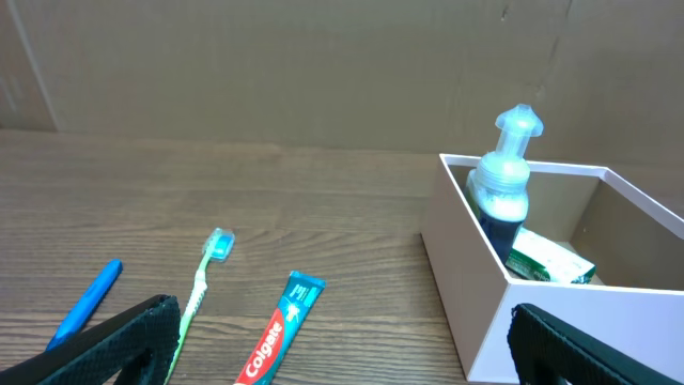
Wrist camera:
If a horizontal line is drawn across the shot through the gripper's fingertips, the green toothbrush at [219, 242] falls above it.
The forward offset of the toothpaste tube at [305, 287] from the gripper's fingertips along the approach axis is 0.17 metres.
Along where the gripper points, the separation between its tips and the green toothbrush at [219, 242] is 0.23 metres.
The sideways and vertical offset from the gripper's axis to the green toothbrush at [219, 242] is 0.13 metres left and 0.13 metres down.
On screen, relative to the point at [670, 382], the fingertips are higher.
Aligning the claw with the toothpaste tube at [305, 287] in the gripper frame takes 0.03 metres left and 0.14 metres down.
